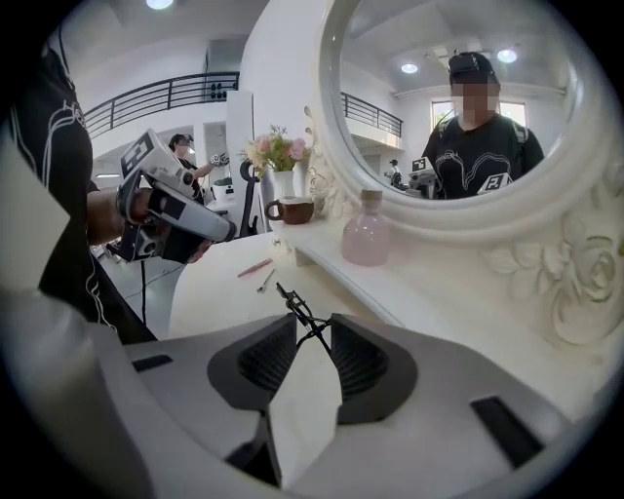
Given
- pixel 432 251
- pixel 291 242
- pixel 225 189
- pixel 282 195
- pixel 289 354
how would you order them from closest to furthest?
pixel 289 354, pixel 432 251, pixel 291 242, pixel 282 195, pixel 225 189

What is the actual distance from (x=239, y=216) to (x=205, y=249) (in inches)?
54.17

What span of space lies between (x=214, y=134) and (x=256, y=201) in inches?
111.08

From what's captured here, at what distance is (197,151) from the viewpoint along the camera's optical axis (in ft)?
7.242

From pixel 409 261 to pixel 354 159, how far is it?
0.753 feet

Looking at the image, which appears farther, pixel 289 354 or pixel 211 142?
pixel 211 142

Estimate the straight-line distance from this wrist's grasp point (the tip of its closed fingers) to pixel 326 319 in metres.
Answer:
0.146

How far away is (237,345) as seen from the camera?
0.061 metres

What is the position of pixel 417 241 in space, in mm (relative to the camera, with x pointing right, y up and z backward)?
(149, 5, -187)

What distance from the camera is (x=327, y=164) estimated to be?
1.095 feet

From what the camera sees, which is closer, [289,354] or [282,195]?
[289,354]

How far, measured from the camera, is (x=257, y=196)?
1337 mm

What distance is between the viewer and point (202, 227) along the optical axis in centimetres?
13.3

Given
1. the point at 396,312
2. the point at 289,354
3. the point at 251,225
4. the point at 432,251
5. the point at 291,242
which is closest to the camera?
the point at 289,354

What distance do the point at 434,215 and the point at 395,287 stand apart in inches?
4.05

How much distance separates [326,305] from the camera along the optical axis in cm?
25.7

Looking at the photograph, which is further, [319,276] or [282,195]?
[282,195]

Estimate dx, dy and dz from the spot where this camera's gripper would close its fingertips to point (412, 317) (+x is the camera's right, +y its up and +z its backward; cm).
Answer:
(10.7, -2.0, -1.7)

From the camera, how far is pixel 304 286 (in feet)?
1.009

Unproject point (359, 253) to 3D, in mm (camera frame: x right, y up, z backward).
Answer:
(66, -14, -210)

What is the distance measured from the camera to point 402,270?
0.194 m

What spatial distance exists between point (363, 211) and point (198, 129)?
12.339ft

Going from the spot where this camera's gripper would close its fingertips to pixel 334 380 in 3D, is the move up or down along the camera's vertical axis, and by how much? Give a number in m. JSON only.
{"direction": "down", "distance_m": 0.115}

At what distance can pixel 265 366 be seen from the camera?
70 mm

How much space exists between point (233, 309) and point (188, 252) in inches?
5.57

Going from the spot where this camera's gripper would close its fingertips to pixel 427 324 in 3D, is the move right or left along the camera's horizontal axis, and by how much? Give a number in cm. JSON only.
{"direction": "right", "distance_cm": 11.8}

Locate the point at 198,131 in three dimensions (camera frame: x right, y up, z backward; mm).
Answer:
(-2315, 2275, -2043)
